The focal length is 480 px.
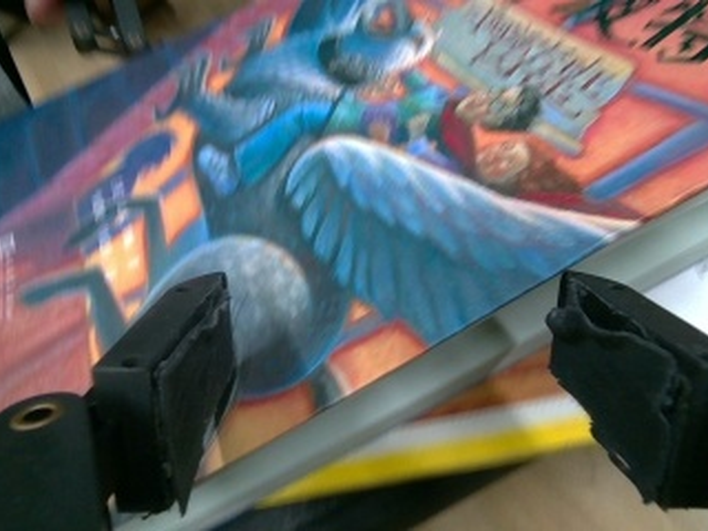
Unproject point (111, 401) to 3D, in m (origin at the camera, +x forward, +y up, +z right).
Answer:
(0.061, -0.017, -0.031)

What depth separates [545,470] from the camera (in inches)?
6.46

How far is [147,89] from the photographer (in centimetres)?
20.0

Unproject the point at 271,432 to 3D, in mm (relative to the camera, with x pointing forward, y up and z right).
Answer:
(109, -38, -19)

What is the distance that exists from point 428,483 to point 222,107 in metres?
0.150

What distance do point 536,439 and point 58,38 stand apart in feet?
1.174

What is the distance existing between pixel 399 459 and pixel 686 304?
8.4 centimetres

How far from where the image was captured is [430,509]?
0.156 metres

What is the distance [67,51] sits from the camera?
30.0 cm

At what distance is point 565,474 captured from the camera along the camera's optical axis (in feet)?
0.533

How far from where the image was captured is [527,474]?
164 millimetres

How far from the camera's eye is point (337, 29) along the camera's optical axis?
7.25 inches

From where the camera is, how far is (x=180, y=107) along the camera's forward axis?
0.619 ft

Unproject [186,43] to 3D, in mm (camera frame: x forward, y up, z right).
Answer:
(211, 98, -74)

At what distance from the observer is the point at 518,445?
0.375 ft

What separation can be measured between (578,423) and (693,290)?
0.157 feet
